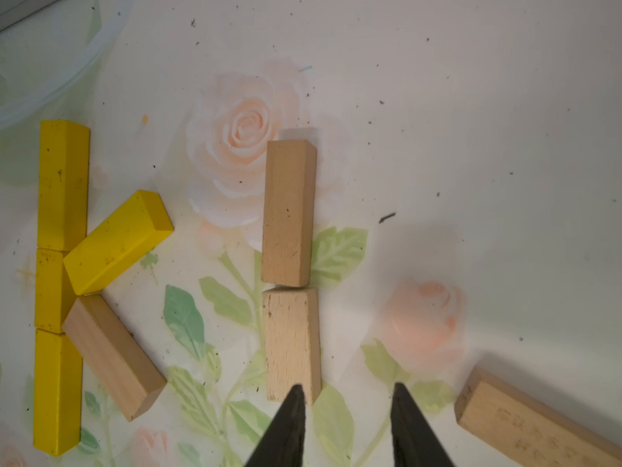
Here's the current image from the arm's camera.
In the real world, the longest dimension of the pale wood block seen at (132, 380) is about 9.2cm.
